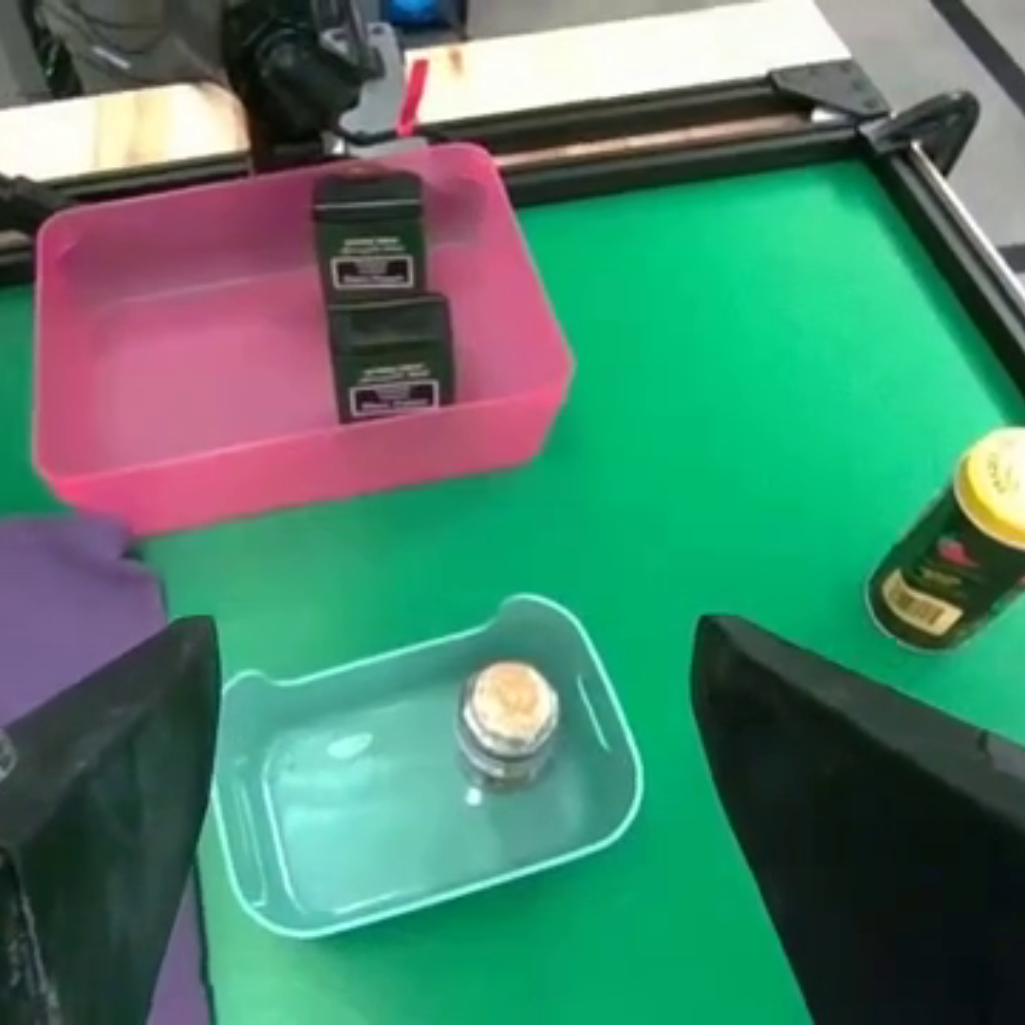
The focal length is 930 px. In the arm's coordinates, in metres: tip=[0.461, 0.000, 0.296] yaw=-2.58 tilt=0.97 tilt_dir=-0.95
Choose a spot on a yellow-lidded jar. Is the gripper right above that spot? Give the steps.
Yellow-lidded jar: at (1017, 511)
Spot straight below the gripper: (482, 1002)
Offset right in the image ≈ 0.204 m
Offset up in the image ≈ 0.147 m
Image right, in the arm's axes = (cos(yaw), sin(yaw)) = (cos(-2.58), sin(-2.58)) = (-0.846, -0.533)
Image up, in the arm's axes = (-sin(yaw), cos(yaw)) = (0.533, -0.846)
Move = offset right × image right + offset up × image up = 0.204 × (-0.846, -0.533) + 0.147 × (0.533, -0.846) = (-0.094, -0.233) m
Target = tip + move = (0.461, 0.000) + (-0.094, -0.233) = (0.367, -0.233) m
Distance to move = √((-0.094)² + (-0.233)²) = 0.251 m
Lined up (within 0.02 m)? 0.251 ≥ 0.02, so no
